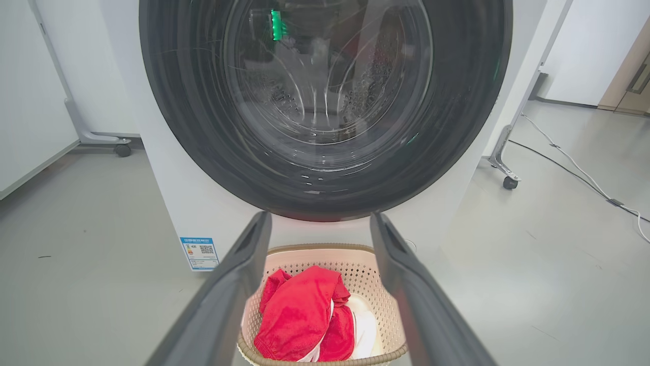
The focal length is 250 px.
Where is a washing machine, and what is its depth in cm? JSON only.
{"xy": [235, 80], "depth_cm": 35.3}
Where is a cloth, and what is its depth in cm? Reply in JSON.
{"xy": [307, 322], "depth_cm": 39.9}
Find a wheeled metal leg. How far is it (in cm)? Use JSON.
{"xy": [495, 163], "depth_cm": 114.6}
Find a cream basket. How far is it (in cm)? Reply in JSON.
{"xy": [346, 258], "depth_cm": 51.2}
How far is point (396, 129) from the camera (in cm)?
42.2
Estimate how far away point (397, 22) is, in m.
0.340
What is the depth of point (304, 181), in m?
0.424
